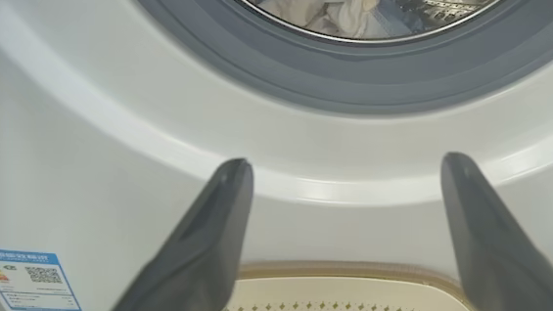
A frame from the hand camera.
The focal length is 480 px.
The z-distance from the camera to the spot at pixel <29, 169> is 0.352m.
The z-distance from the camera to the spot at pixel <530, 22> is 0.289m.
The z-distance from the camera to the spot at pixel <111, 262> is 0.433m.
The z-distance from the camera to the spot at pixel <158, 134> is 0.344m.
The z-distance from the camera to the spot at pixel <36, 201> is 0.376m.
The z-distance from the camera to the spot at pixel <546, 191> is 0.356m.
